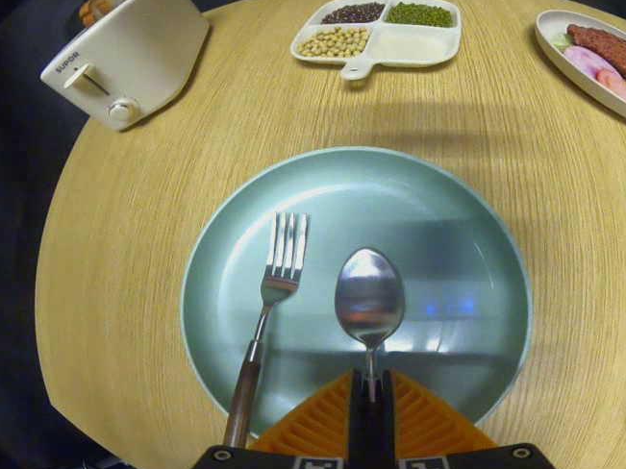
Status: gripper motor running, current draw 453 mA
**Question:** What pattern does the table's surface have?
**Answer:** It has a fine wood-grain pattern.

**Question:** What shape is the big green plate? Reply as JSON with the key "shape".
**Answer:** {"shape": "round"}

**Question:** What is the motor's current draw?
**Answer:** 453 mA

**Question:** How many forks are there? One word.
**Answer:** One

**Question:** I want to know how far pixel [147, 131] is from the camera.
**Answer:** roughly 32.5 cm

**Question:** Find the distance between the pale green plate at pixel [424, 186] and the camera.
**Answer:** roughly 18.0 cm

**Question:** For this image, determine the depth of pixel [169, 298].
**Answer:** roughly 24.2 cm

